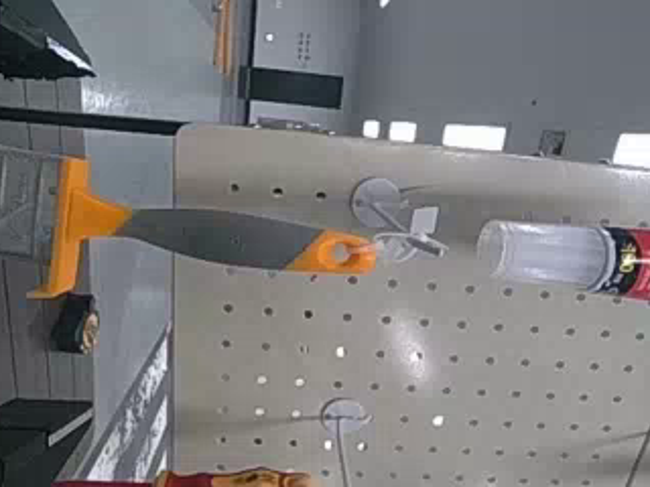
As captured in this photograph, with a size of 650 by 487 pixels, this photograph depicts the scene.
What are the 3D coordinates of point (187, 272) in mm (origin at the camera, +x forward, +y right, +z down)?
(303, -96, 21)

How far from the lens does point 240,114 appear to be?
4015 mm

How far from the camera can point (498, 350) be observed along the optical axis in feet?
1.12

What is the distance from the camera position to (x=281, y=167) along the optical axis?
288 mm

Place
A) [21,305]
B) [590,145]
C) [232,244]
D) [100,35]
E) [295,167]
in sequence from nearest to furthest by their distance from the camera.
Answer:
[232,244] → [295,167] → [21,305] → [100,35] → [590,145]

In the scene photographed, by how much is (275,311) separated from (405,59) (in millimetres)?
3137

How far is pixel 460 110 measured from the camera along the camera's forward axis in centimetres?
295.8

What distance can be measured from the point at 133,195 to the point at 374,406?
5.930 ft

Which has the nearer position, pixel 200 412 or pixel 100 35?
pixel 200 412

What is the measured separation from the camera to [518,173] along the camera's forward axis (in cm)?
30.3

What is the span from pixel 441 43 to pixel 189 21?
1.61 m

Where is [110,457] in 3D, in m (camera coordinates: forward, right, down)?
(2.859, -1.439, 1.443)

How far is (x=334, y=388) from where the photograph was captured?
1.118 feet

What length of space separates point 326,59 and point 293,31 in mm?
372

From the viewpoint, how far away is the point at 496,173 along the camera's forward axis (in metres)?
0.30

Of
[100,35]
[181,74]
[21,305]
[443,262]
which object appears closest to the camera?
[443,262]

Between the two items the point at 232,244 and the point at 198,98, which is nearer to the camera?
the point at 232,244

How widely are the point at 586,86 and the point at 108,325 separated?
305.8cm

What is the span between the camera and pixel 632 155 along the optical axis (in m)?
2.76

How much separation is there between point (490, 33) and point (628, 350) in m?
2.94

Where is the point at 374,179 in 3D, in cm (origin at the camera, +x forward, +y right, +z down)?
(29.3, 3.2, -4.2)

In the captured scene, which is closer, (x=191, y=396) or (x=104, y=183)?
(x=191, y=396)

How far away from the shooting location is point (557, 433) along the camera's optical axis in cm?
37.2
